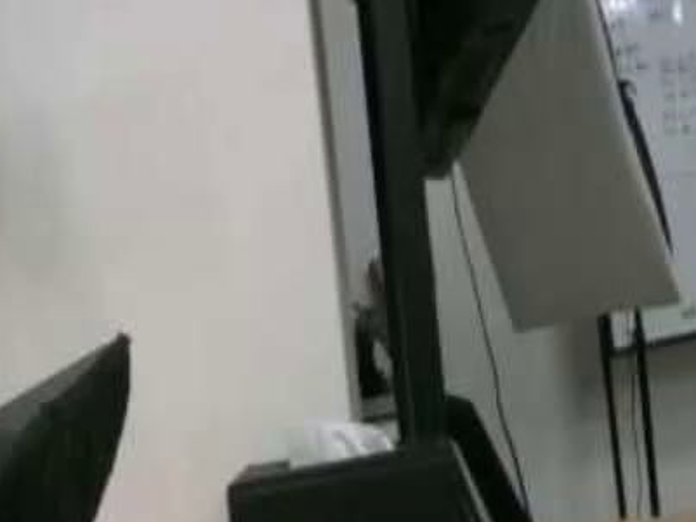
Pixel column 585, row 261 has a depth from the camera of 192.8 cm.
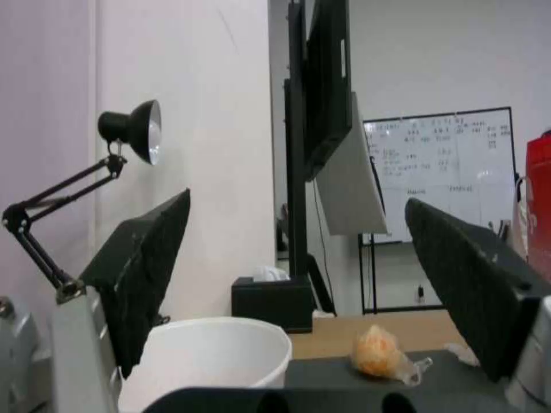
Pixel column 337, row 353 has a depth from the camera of 55.7 cm.
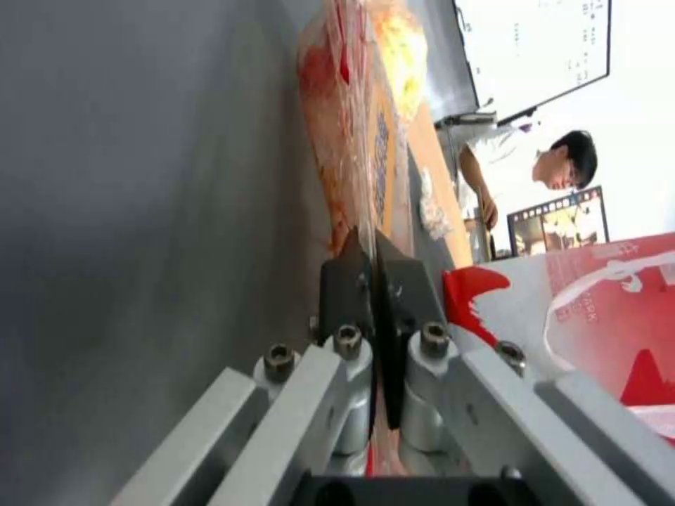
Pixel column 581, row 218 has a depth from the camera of 146.0 cm.
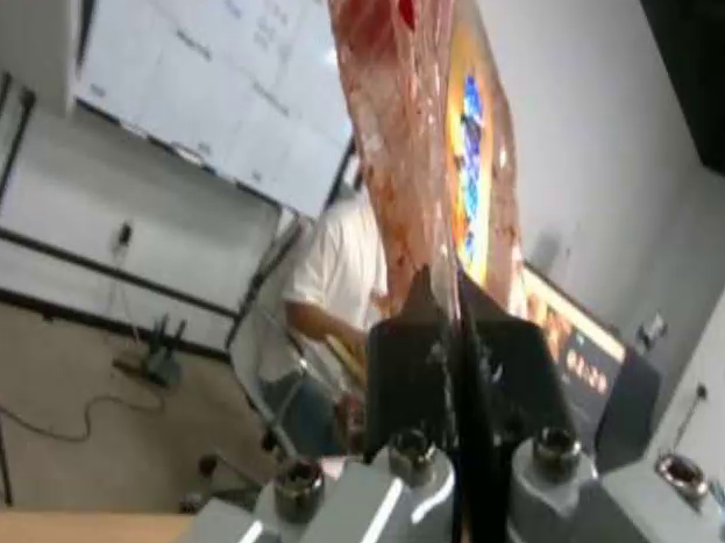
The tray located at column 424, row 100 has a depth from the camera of 13.9 cm.
